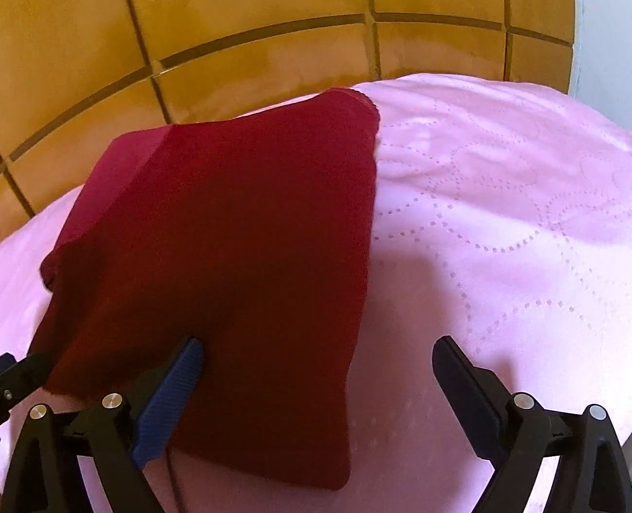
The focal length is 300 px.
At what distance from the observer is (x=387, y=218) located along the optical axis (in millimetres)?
205

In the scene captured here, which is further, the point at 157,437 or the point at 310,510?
the point at 310,510

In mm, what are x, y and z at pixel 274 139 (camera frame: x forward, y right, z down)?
(192, -28, -79)

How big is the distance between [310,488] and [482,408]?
8.2 cm

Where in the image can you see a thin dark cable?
(173,481)

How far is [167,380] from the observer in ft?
0.262

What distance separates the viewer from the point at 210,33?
1.141 ft

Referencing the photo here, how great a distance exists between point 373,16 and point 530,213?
0.436m

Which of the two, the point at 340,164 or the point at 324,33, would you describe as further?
the point at 324,33

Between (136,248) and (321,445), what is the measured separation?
5.44 inches

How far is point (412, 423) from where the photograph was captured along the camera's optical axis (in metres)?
0.114

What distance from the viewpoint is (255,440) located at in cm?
9.7

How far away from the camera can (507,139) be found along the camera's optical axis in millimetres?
278

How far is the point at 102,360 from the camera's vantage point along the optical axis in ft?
0.363

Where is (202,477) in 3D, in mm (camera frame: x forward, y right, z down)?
(108, -55, 106)

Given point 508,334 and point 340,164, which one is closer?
point 508,334

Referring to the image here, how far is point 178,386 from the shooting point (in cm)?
8.6

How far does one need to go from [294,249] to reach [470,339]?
0.326ft

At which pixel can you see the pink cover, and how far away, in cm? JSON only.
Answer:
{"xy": [536, 225], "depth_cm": 17.9}
